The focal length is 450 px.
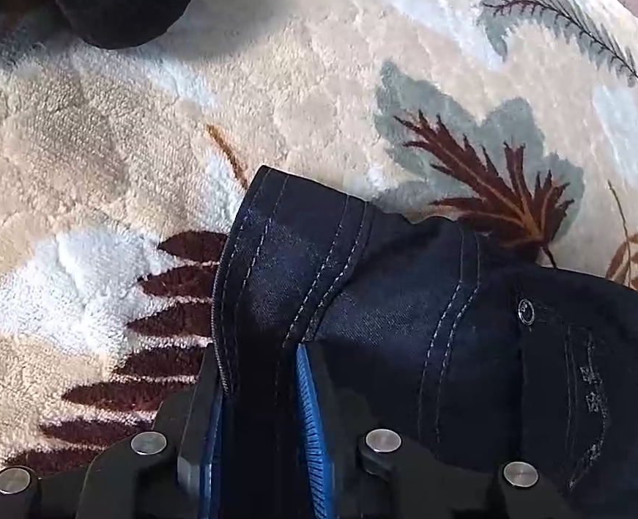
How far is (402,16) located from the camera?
0.694ft

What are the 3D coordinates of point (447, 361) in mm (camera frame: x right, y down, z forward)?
(45, 35, 151)

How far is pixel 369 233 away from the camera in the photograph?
0.154m

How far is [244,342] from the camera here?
0.132m

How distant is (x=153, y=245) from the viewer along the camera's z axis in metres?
0.143

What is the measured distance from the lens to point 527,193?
23.2cm

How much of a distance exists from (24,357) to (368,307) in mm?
114

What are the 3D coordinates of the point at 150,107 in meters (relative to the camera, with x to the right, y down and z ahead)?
(-0.060, -0.055, 0.149)

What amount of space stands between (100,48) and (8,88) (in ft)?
0.122

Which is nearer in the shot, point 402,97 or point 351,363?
point 351,363

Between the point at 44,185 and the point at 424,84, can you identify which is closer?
the point at 44,185

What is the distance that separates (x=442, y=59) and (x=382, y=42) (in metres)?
0.038

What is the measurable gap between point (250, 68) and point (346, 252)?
0.280 ft

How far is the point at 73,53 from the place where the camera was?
0.443 feet

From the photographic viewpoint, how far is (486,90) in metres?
0.230

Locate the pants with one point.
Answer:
[509, 363]

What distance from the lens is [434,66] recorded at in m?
0.215

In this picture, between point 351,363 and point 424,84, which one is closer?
point 351,363
